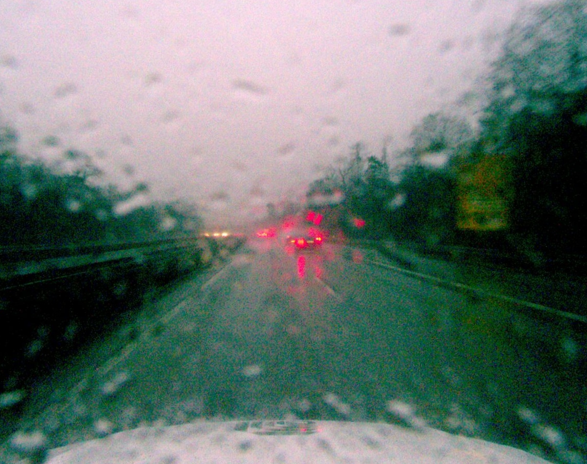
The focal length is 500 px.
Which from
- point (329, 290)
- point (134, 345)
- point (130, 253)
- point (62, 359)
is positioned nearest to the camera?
point (62, 359)

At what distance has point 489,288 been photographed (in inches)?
1062

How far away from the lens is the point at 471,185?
2700 cm

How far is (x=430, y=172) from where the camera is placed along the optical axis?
27631 mm

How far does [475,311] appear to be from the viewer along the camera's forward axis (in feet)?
88.1

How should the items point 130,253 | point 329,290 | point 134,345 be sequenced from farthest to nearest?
point 130,253 > point 329,290 > point 134,345

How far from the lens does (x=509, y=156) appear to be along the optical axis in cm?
2699

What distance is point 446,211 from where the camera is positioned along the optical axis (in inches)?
1073

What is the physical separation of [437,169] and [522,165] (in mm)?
4173

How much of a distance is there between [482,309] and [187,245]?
15.8 metres

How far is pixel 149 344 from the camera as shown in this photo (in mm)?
7055

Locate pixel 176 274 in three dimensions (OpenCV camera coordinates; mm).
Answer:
(-3687, 1298, 15400)

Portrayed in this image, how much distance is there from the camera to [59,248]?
9.01 m

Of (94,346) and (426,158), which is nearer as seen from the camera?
(94,346)

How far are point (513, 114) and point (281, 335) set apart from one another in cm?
2340

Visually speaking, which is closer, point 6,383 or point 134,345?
point 6,383

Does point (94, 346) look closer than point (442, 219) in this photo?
Yes

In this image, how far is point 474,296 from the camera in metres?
27.0

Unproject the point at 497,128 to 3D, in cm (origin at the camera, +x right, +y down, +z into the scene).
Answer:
(1058, -533, 2668)

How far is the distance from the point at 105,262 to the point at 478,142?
21.2 meters

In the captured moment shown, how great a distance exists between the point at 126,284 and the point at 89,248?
1.13 metres

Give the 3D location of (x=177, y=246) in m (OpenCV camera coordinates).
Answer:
(-5.41, 0.66, 22.84)

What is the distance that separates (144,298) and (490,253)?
62.7 feet
